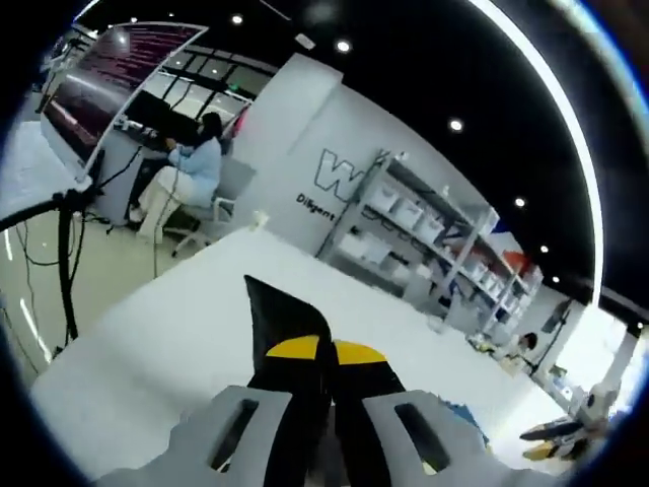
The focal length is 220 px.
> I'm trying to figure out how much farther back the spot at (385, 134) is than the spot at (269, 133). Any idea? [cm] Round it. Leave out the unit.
38
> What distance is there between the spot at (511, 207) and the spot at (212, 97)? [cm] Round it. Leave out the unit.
540
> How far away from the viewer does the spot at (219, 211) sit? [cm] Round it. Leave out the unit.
167
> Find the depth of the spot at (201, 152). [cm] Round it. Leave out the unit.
143
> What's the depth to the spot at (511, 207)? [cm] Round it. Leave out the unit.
284
